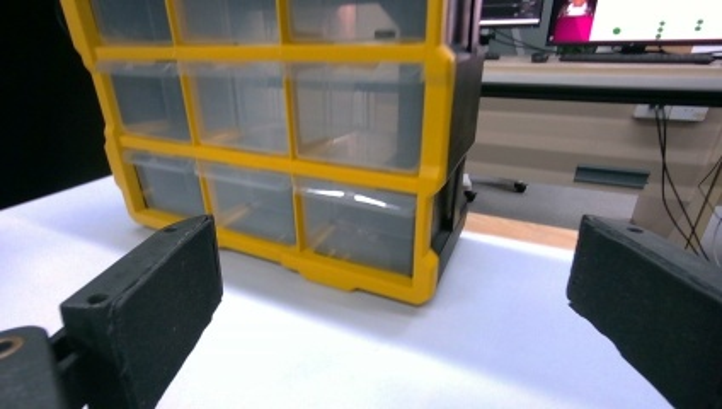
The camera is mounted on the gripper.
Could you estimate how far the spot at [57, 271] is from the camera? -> It's 0.39 metres away.
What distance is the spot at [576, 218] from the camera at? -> The depth is 1.77 metres.
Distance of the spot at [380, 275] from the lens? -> Roughly 0.33 metres from the viewpoint.
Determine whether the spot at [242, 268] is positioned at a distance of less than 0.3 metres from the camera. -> no
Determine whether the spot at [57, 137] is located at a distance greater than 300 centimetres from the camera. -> no
